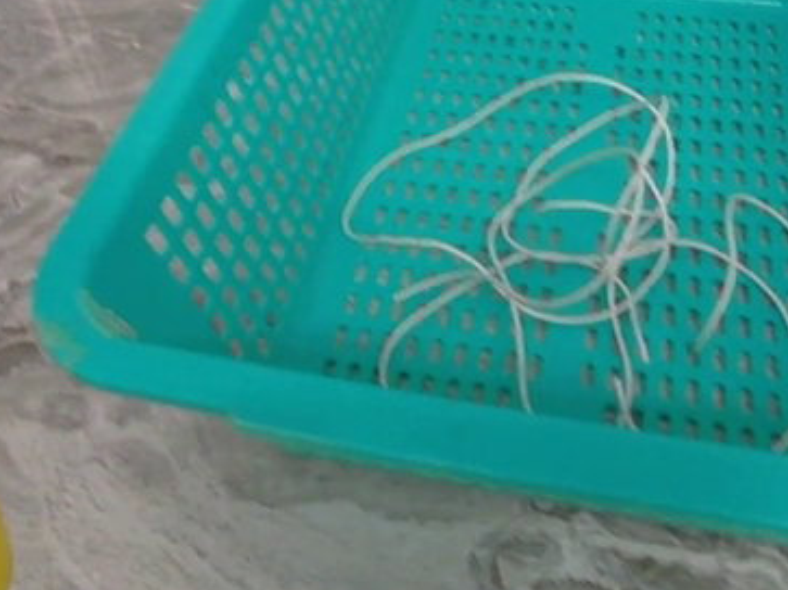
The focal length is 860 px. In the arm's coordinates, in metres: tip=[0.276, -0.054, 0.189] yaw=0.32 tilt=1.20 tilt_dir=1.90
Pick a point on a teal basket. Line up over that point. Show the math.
Teal basket: at (257, 415)
Where the gripper would land: below the picture
Error right in the picture ≈ -0.038 m
Error up in the picture ≈ 0.056 m
Picture right, in the arm's axes = (cos(yaw), sin(yaw)) = (cos(0.32), sin(0.32)) = (0.949, 0.315)
Picture up, in the arm's axes = (-sin(yaw), cos(yaw)) = (-0.315, 0.949)
Move = error right * picture right + error up * picture up = -0.038 * (0.949, 0.315) + 0.056 * (-0.315, 0.949) = (-0.054, 0.041) m
Target = tip + move = (0.276, -0.054) + (-0.054, 0.041) = (0.222, -0.013) m
Distance to move = sqrt((-0.054)^2 + 0.041^2) = 0.068 m
Lined up to begin with (within 0.02 m)? 0.068 >= 0.02, so no
